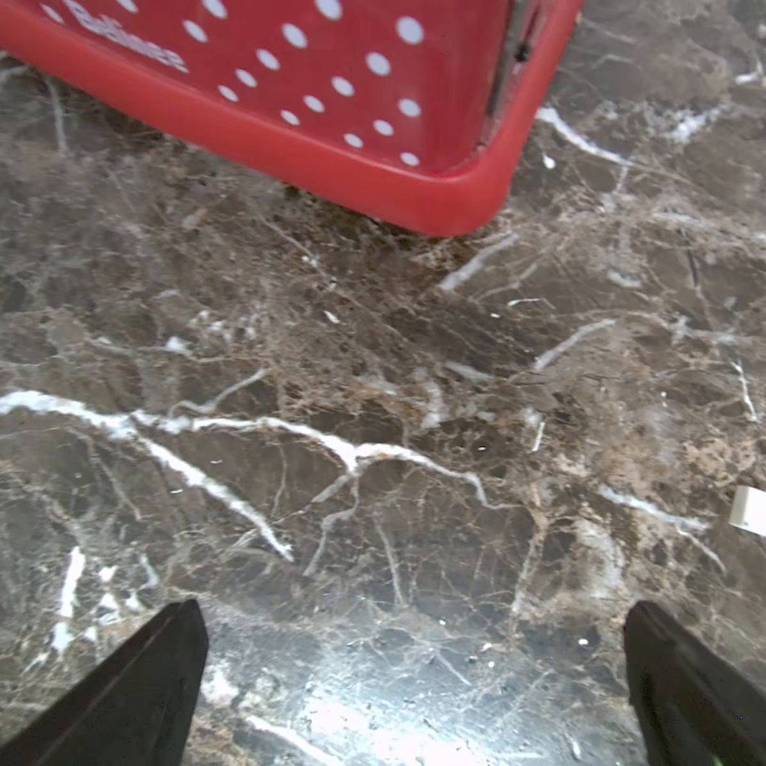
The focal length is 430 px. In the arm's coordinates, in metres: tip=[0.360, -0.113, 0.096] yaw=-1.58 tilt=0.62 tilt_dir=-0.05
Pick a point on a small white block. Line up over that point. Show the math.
Small white block: at (761, 512)
Where the gripper would land: (404, 542)
Error right in the image ≈ 0.146 m
Error up in the image ≈ 0.011 m
Image right, in the arm's axes = (cos(yaw), sin(yaw)) = (cos(-1.58), sin(-1.58)) = (-0.009, -1.000)
Image up, in the arm's axes = (-sin(yaw), cos(yaw)) = (1.000, -0.009)
Move = error right · image right + error up · image up = 0.146 · (-0.009, -1.000) + 0.011 · (1.000, -0.009) = (0.010, -0.146) m
Goal = tip + move = (0.360, -0.113) + (0.010, -0.146) = (0.370, -0.259) m
Length of the move = √(0.010² + (-0.146)²) = 0.146 m
Lined up before moving (within 0.02 m)? 0.146 ≥ 0.02, so no
